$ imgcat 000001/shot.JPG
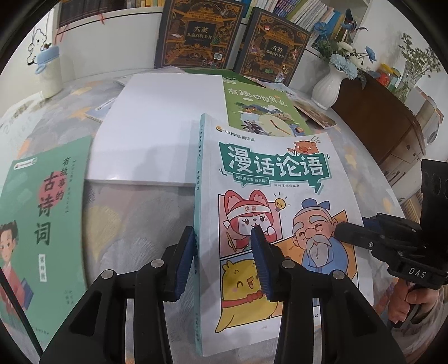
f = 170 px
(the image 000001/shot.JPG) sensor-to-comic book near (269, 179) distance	163 millimetres
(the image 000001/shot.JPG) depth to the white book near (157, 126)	184 millimetres
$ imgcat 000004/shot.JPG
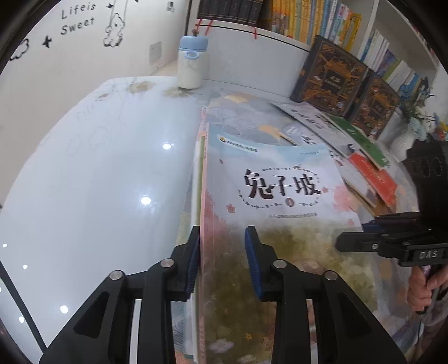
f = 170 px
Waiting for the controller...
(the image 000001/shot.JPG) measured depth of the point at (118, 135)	170 millimetres
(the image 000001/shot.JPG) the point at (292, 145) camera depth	192 millimetres
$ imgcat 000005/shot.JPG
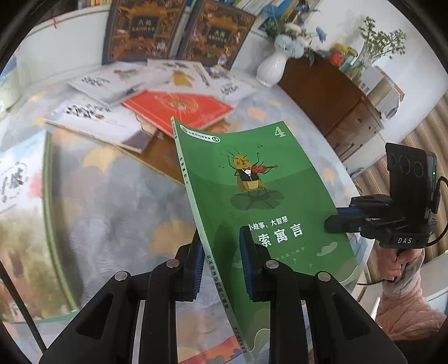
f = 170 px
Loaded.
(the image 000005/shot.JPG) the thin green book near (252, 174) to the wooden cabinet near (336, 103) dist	541 millimetres
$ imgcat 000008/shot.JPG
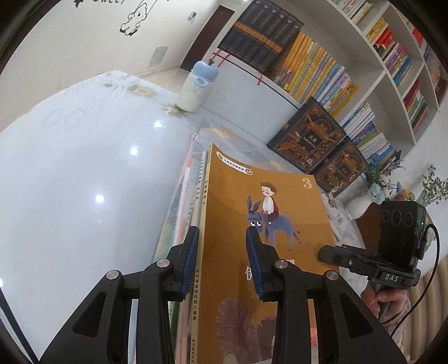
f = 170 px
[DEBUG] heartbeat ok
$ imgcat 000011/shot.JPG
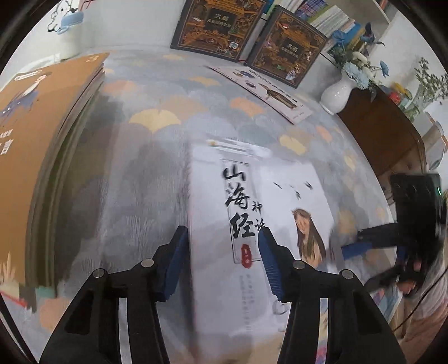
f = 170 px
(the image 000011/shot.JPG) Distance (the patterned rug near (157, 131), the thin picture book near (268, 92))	276 millimetres
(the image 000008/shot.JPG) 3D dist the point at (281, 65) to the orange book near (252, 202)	498 millimetres
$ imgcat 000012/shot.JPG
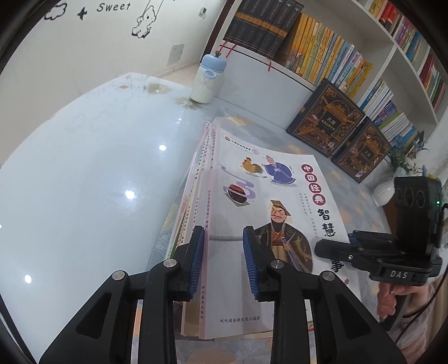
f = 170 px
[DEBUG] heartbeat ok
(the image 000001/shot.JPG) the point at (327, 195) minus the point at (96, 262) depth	56 millimetres
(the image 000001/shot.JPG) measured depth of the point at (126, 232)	128 millimetres
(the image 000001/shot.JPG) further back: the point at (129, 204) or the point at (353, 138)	the point at (353, 138)
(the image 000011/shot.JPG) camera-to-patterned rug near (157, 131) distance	161 millimetres
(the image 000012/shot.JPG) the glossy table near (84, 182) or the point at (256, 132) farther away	the point at (256, 132)
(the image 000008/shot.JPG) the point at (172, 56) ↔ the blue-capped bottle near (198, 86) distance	3104 millimetres
